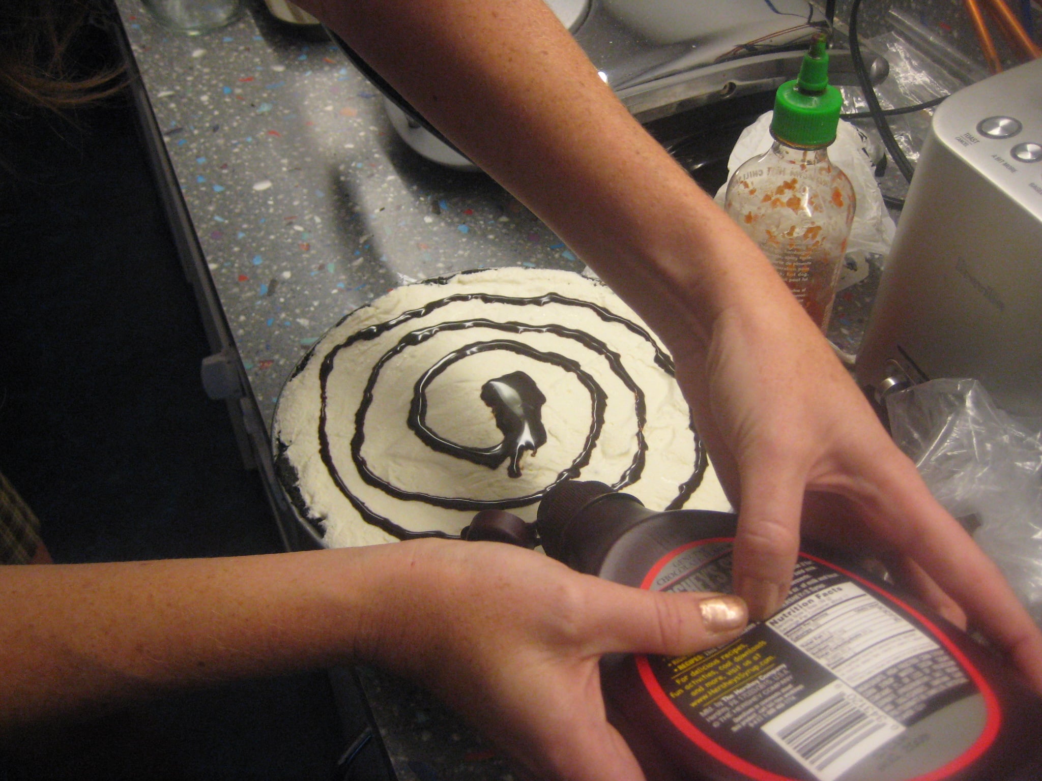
[request] The point at column 39, row 639 or the hot chili sauce bottle at column 800, row 189, which one's closer? Answer in a sentence.
[reply] Of the two, the hot chili sauce bottle at column 800, row 189 and the point at column 39, row 639, the one nearest the camera is the point at column 39, row 639.
[request] The black bottle cap at column 566, row 509 or the point at column 264, row 254, which one's closer? Answer in a sentence.
[reply] Of the two, the point at column 264, row 254 and the black bottle cap at column 566, row 509, the one nearest the camera is the black bottle cap at column 566, row 509.
[request] Estimate depth: the point at column 425, row 421. Answer in a sentence.
[reply] Relative to the camera, the point at column 425, row 421 sits at a depth of 55.1 centimeters.
[request] What's the camera's distance to the green bottle cap at column 808, row 103? Answer in a sentence.
[reply] Looking through the camera, the green bottle cap at column 808, row 103 is about 49.4 centimeters away.
[request] What's the depth of the point at column 929, row 419 in this frame? Answer in a sentence.
[reply] Measured from the camera, the point at column 929, row 419 is 48.4 centimeters away.
